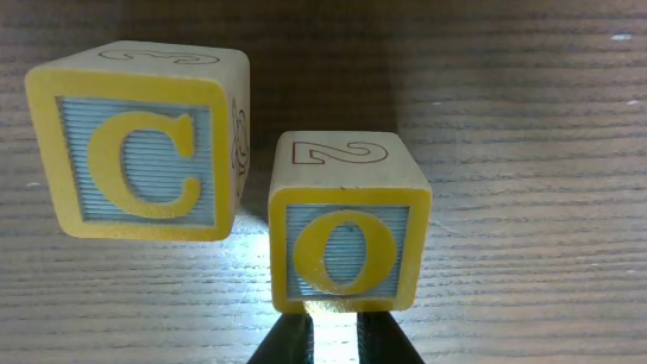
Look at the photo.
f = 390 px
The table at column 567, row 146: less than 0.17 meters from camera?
Yep
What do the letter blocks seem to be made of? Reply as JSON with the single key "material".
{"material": "wood"}
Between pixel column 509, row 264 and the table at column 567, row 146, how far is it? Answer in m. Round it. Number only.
0.04
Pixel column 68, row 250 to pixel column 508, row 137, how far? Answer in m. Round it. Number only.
0.12
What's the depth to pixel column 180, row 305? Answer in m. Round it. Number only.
0.12
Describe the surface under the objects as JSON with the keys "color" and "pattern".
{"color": "brown", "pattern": "wood grain"}
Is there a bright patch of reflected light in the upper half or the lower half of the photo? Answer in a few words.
The lower half
